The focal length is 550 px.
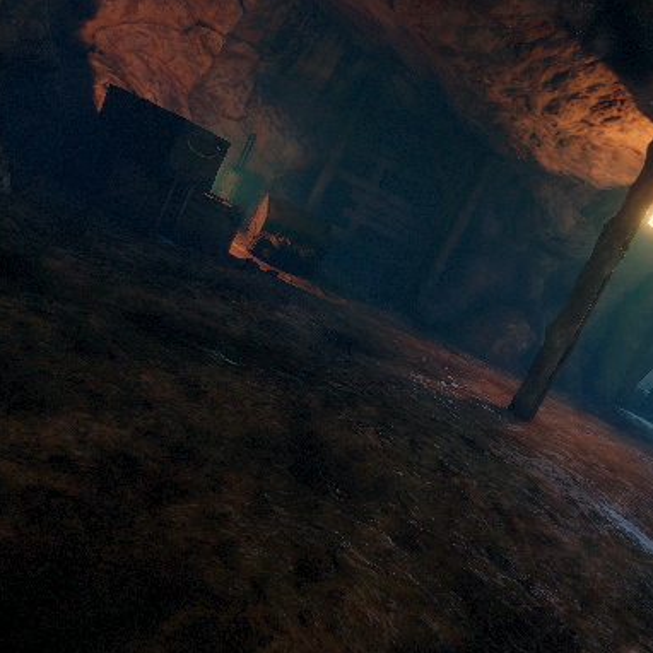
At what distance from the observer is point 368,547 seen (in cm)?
268

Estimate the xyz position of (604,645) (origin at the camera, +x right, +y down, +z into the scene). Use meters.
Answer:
(1.51, 1.73, 2.83)

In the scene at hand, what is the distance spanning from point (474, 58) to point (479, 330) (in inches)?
269

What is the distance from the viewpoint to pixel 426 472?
3912 millimetres

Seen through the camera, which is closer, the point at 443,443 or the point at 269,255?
the point at 443,443

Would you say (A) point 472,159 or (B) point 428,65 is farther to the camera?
(A) point 472,159

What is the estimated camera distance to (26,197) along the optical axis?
690 centimetres

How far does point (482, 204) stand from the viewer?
1430cm

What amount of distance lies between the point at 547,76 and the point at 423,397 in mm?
5344

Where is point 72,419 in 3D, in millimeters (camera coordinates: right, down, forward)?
(-1233, 460, 2836)

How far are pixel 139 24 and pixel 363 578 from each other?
38.2 ft

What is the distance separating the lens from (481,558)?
316 centimetres

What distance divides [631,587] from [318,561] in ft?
8.98

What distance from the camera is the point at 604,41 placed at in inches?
265

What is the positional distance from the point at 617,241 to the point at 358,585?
6.89m

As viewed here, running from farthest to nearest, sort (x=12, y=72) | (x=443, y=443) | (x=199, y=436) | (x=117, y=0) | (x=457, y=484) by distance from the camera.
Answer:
(x=117, y=0) → (x=12, y=72) → (x=443, y=443) → (x=457, y=484) → (x=199, y=436)

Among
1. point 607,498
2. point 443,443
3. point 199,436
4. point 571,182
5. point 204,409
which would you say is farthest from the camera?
point 571,182

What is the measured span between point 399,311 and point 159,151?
6904 mm

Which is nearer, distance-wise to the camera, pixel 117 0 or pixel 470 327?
pixel 117 0

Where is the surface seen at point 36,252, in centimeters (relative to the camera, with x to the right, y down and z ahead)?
(-247, -64, 500)

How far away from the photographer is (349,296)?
1136 cm

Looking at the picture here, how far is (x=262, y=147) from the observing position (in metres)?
13.7

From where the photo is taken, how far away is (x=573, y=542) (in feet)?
13.1
